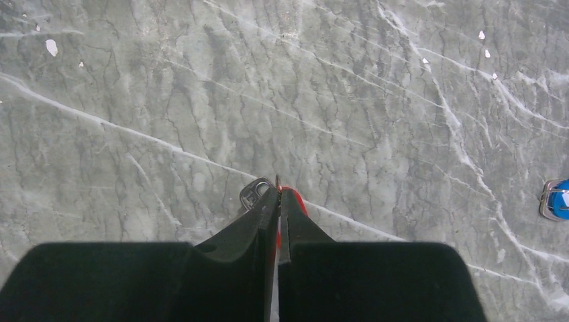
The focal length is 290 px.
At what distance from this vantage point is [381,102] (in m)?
0.162

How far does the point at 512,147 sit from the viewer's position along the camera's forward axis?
0.563 feet

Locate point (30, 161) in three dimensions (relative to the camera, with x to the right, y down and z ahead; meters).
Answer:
(-0.135, 0.001, 0.149)

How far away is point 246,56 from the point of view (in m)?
0.153

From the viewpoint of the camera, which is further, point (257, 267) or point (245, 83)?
point (245, 83)

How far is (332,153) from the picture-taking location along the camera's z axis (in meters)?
0.163

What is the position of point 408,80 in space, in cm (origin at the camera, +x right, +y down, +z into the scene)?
(6.6, -4.4, 16.1)

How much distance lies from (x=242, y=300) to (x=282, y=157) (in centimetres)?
10.8

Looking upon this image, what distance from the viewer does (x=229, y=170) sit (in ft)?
0.521

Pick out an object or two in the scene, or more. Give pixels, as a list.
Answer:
- red key (299,199)
- dark key tag (255,193)

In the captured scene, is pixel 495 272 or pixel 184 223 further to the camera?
pixel 495 272

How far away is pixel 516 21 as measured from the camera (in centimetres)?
16.3

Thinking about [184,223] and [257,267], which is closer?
[257,267]

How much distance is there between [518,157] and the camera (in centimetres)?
17.3

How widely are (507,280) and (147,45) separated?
0.252 meters

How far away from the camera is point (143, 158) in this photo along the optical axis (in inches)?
6.07

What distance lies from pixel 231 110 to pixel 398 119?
93mm

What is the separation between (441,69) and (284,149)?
9.9 centimetres
